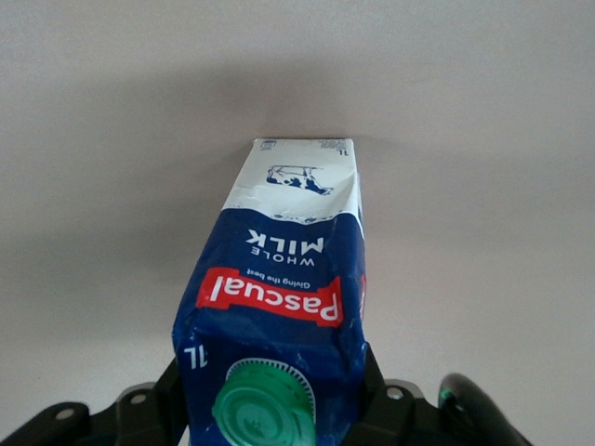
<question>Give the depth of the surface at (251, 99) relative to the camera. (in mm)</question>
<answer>Maybe 262 mm.</answer>
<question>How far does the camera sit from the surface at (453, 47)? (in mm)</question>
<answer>Its depth is about 243 mm.</answer>
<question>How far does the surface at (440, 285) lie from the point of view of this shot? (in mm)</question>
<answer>It's 339 mm away.</answer>
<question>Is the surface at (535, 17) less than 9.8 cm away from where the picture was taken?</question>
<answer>nope</answer>
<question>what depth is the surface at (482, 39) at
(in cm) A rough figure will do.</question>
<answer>24 cm, roughly.</answer>
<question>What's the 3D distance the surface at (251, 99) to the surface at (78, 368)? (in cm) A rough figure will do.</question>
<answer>Around 36 cm, point to point.</answer>
